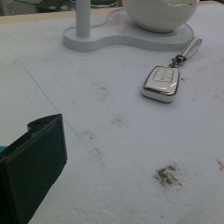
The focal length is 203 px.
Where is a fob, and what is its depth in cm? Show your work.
Location: (162, 83)
Endpoints: (148, 78), (177, 87)
Size in pixels = sqrt((177 - 148)^2 + (87 - 78)^2) = 30 px
Actual size ≈ 3.7 cm
Distance = focal length * actual size / size in pixels = 203 * 3.7 / 30 = 25.0 cm
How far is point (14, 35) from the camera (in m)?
0.295
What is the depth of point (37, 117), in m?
0.190
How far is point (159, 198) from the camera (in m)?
0.153
